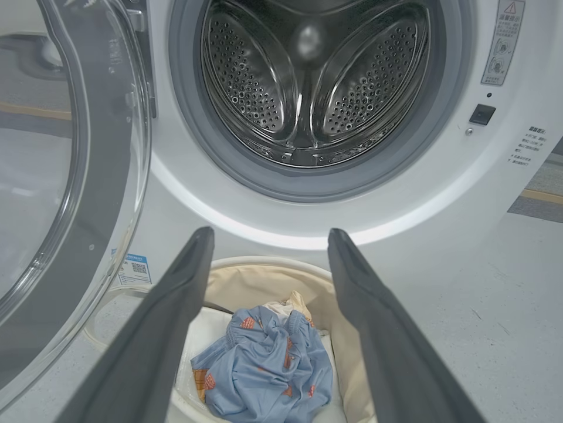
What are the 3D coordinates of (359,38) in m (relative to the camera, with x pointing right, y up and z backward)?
(0.160, 0.354, -0.574)

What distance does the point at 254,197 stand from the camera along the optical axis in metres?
0.44

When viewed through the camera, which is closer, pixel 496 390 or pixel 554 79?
pixel 554 79

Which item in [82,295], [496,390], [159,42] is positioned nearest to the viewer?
[82,295]

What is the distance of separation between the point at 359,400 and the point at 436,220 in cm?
26.5

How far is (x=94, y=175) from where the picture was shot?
251mm

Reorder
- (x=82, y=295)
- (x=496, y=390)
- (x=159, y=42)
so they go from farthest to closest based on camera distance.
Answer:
(x=496, y=390), (x=159, y=42), (x=82, y=295)

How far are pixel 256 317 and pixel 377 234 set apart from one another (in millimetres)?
221

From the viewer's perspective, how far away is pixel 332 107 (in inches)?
26.32

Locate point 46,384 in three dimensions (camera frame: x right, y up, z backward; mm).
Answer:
(-403, -297, -478)

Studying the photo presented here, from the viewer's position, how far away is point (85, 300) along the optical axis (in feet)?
0.72

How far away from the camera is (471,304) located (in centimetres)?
72.9

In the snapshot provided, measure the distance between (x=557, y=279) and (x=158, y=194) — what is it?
1114 millimetres

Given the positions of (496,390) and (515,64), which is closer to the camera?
(515,64)

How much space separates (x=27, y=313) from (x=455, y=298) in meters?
0.84

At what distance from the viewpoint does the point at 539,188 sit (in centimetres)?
106.2

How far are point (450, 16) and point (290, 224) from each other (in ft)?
1.07

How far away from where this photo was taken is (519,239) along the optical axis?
960 mm

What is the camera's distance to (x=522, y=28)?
0.27 meters

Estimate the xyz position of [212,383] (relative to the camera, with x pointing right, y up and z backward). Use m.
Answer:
(-0.085, -0.212, -0.354)

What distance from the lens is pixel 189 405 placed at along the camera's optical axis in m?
0.30

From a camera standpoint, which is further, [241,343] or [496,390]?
[496,390]

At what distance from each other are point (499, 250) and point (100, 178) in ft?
3.56
